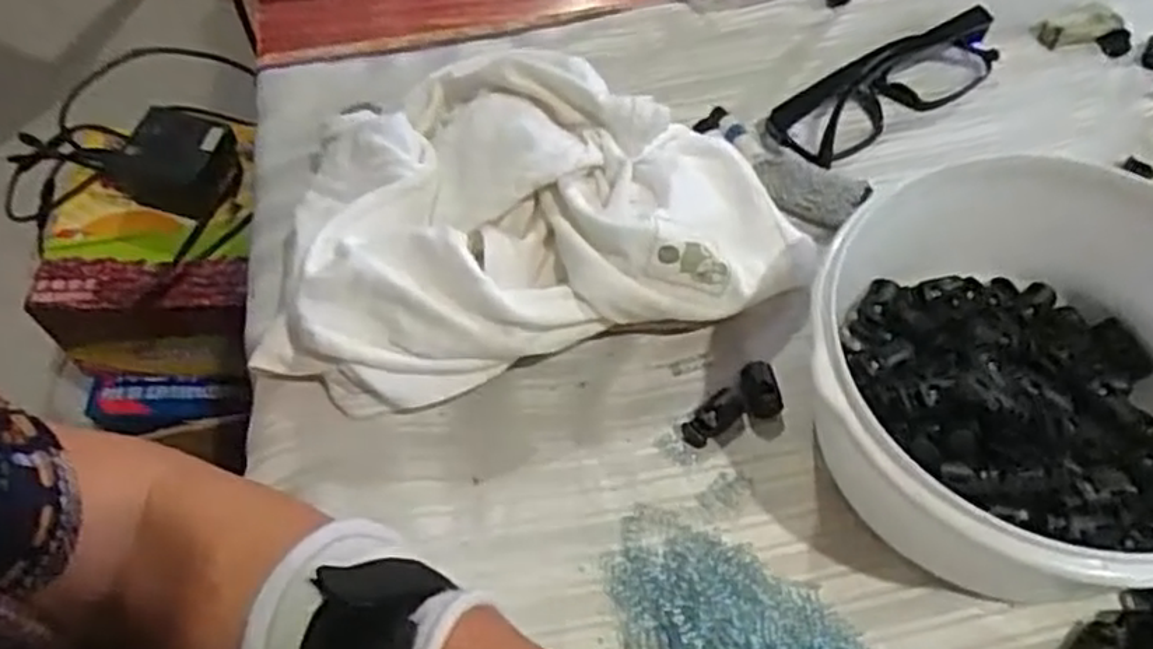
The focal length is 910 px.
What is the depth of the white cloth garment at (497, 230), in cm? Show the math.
Endpoints: (249, 367), (780, 212)
True size: about 24.8 cm
Size in the image = sqrt((780 - 249)^2 + (367 - 212)^2) = 553 px
Distance = focal length * true size / size in the image = 910 * 24.8 / 553 = 40.8 cm
